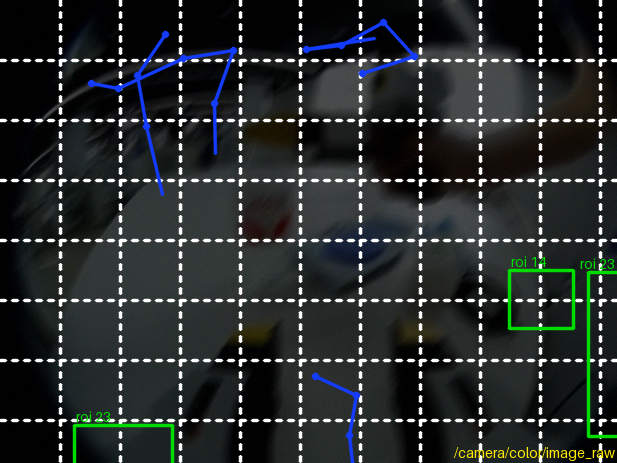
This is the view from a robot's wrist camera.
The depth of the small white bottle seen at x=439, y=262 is 7.9 in.
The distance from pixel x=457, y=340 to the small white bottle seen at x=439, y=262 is 3.5 in.
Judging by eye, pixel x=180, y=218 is 13.5 in from the camera.
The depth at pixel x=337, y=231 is 13.5 in.
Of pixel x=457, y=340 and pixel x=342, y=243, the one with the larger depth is pixel x=342, y=243.
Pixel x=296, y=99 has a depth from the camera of 171.9 in.
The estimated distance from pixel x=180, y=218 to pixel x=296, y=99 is 211.5 in.
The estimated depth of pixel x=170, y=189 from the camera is 20.7 in.
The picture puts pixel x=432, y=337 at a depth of 3.3 in.
